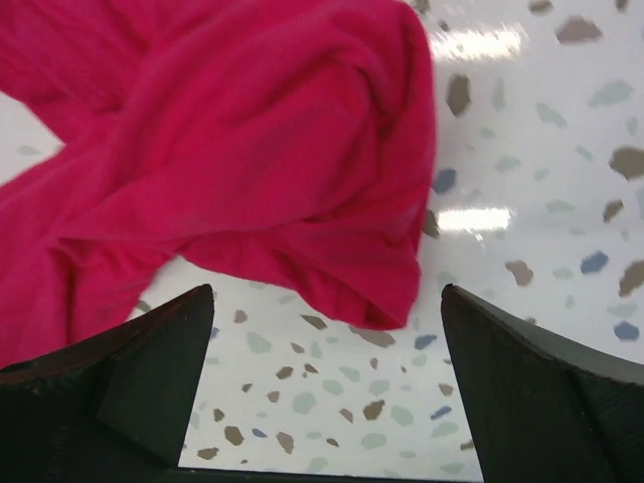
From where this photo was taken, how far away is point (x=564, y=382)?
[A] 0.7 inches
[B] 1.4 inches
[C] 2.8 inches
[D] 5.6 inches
C
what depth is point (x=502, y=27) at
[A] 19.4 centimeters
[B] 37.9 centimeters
A
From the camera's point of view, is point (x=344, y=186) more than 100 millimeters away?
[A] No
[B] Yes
B
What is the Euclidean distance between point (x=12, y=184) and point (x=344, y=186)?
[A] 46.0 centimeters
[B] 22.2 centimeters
B
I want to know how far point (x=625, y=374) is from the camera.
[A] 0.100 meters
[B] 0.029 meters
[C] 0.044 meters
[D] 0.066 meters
D
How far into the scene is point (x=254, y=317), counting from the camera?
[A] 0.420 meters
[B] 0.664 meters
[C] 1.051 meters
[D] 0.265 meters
D
